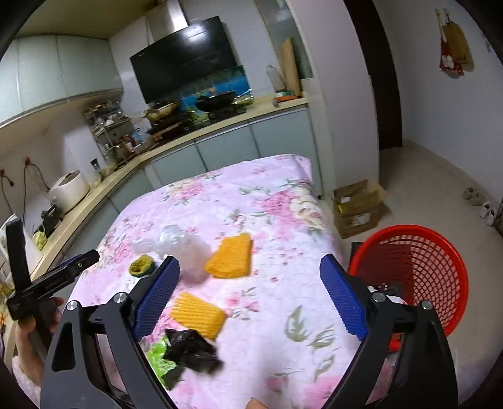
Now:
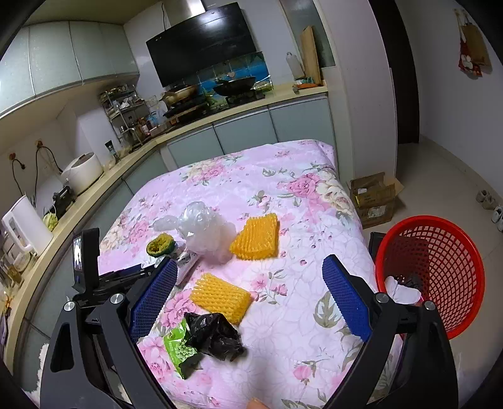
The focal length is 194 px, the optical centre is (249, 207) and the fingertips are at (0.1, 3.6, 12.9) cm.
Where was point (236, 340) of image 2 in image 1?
[211, 354]
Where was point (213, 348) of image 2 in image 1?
[189, 361]
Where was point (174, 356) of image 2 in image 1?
[157, 369]
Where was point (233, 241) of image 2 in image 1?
[208, 261]
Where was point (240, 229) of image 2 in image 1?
[215, 249]
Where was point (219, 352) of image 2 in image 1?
[196, 365]
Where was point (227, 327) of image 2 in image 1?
[203, 342]
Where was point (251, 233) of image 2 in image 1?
[225, 253]
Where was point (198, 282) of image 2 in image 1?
[177, 301]
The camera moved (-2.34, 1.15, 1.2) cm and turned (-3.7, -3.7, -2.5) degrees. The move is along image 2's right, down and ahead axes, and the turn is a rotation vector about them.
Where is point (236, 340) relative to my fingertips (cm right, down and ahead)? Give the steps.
In image 1: (211, 354)
Lens distortion: too large to triangulate
Depth by eye ~ 15.9 cm
Right of the camera ~ -1.3 cm
Down from the camera ~ 13.3 cm
Offset = (right, down, depth) - fingertips = (-1.3, 13.3, 15.9) - (0.1, 3.6, 12.9) = (-1.4, 9.7, 3.0) cm
Between the fingers? no
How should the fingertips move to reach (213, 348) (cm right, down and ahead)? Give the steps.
In image 1: (189, 361)
Lens distortion: too large to triangulate
Depth by eye ~ 14.1 cm
Right of the camera ~ -3.3 cm
Down from the camera ~ 12.9 cm
Offset = (right, down, depth) - fingertips = (-3.3, 12.9, 14.1) - (0.1, 3.6, 12.9) = (-3.4, 9.3, 1.2) cm
Between the fingers? no
